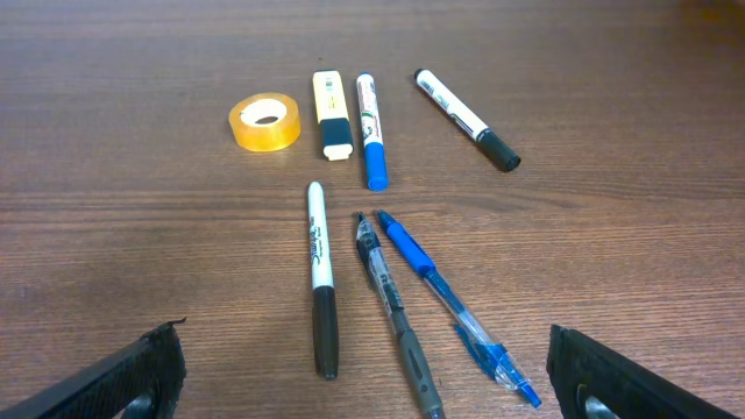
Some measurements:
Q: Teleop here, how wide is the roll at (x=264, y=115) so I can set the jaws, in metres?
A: 0.053 metres
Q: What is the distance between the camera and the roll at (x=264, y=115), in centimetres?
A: 30.9 centimetres
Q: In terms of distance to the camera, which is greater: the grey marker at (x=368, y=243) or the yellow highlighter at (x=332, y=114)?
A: the yellow highlighter
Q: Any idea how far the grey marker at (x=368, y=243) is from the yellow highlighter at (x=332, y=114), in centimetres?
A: 12.4 centimetres
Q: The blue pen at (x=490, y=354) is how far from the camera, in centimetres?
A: 19.8 centimetres
